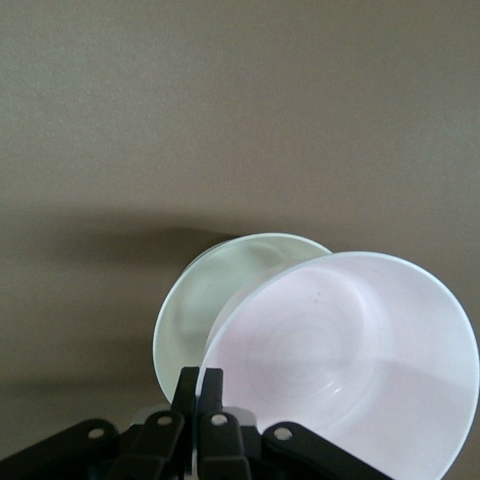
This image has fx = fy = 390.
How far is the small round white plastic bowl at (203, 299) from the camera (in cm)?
22.8
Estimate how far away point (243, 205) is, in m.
0.234
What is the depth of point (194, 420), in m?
0.127
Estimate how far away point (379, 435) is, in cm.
17.9
